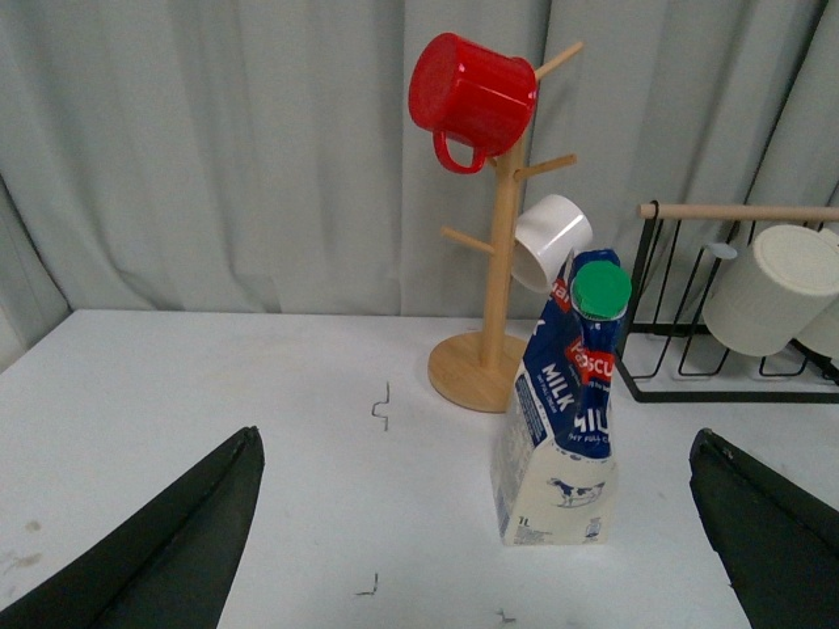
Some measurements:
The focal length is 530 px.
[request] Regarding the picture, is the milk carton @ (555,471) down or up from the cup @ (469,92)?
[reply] down
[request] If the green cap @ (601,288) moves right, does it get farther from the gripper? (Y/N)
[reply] Y
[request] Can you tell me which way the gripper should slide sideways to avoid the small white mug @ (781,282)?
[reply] left
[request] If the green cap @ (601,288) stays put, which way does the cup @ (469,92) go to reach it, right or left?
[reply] right
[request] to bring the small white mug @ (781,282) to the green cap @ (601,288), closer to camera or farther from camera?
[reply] closer
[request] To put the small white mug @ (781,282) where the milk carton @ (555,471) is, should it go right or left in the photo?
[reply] left
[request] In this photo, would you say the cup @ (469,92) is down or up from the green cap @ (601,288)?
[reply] up
